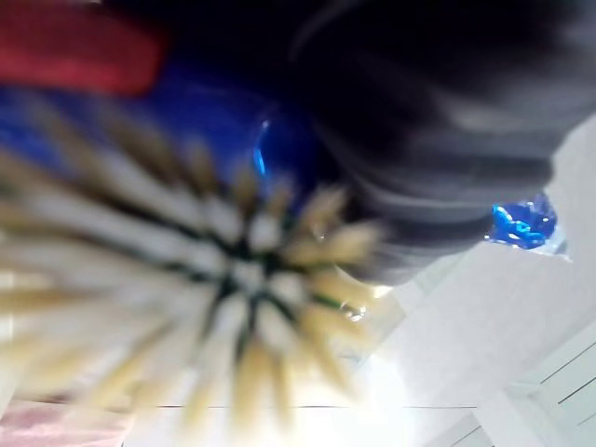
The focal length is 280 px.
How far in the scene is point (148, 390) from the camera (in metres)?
0.12

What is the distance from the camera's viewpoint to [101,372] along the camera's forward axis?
10.9cm
